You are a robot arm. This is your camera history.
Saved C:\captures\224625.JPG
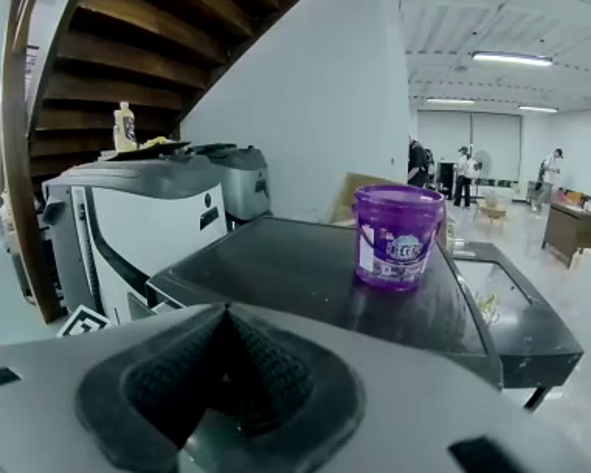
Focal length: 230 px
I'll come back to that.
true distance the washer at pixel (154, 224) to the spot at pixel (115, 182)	17.7 cm.
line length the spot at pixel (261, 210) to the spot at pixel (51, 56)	147.8 cm.
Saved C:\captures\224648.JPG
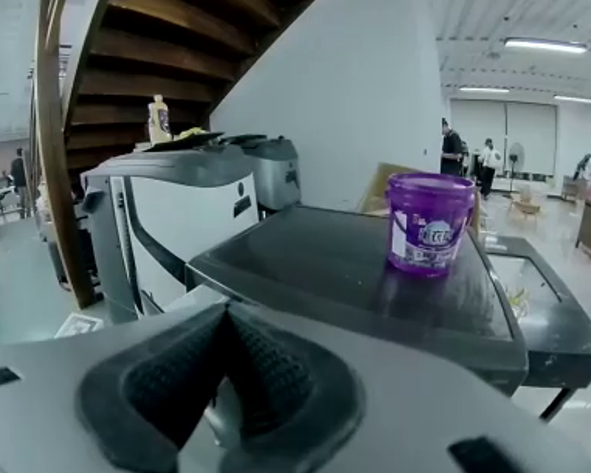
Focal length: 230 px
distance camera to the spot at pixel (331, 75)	142.4 cm.
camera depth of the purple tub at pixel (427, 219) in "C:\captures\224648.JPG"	41.0 cm.
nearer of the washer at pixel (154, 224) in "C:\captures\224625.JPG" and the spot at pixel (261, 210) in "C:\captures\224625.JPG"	The washer at pixel (154, 224) in "C:\captures\224625.JPG".
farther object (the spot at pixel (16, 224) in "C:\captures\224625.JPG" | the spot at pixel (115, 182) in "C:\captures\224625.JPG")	The spot at pixel (16, 224) in "C:\captures\224625.JPG".
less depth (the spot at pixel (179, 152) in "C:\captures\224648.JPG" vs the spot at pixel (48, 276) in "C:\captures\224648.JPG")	The spot at pixel (179, 152) in "C:\captures\224648.JPG".
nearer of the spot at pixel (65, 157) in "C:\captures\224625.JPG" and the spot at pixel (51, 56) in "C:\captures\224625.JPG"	The spot at pixel (51, 56) in "C:\captures\224625.JPG".
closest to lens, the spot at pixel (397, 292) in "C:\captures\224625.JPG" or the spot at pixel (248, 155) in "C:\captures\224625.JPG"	The spot at pixel (397, 292) in "C:\captures\224625.JPG".
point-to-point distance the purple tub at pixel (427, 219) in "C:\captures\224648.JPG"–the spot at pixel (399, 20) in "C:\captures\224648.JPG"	158.5 cm.
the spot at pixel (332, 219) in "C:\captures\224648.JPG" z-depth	75.7 cm.
